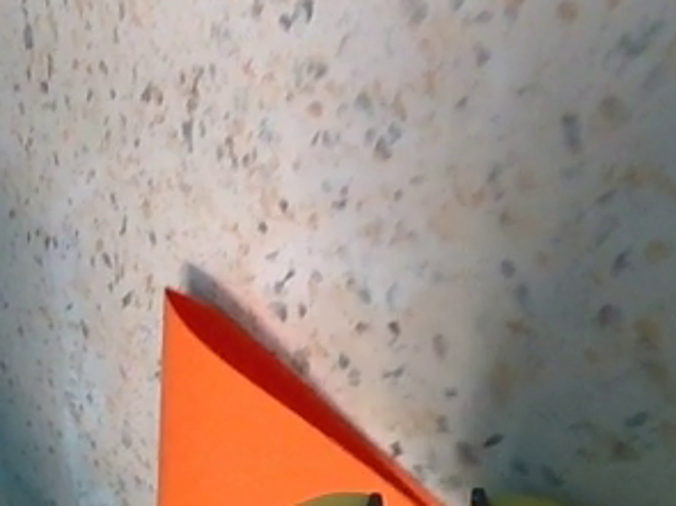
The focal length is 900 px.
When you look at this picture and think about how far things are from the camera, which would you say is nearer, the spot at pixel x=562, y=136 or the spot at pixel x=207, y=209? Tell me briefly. The spot at pixel x=562, y=136 is closer to the camera.
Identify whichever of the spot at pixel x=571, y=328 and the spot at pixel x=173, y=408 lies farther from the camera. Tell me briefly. The spot at pixel x=173, y=408, I'd say.
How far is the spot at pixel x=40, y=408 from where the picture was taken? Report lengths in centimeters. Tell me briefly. Somewhere near 20.4 centimeters.
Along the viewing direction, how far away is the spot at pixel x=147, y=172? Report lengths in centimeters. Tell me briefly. About 14.0 centimeters from the camera.
